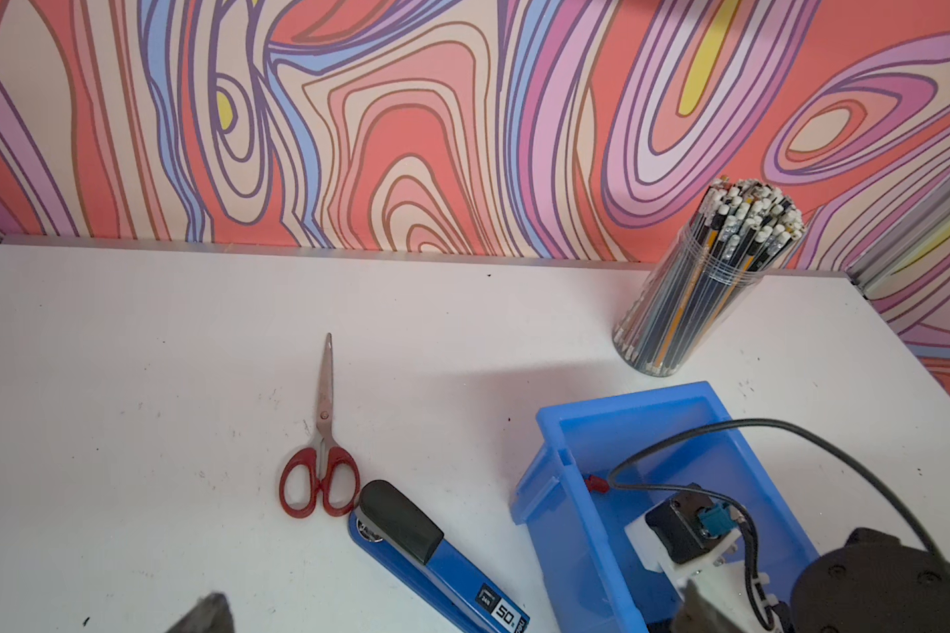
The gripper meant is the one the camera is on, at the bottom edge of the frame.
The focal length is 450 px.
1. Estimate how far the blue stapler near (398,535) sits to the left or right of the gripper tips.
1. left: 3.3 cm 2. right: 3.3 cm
1
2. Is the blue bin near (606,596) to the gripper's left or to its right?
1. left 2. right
2
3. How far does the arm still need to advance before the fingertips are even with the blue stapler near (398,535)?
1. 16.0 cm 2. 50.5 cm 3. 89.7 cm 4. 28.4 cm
1
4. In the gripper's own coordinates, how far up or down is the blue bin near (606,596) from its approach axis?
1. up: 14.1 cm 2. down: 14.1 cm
2
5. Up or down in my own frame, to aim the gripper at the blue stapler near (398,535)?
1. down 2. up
1
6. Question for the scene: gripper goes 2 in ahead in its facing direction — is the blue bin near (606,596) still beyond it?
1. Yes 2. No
1
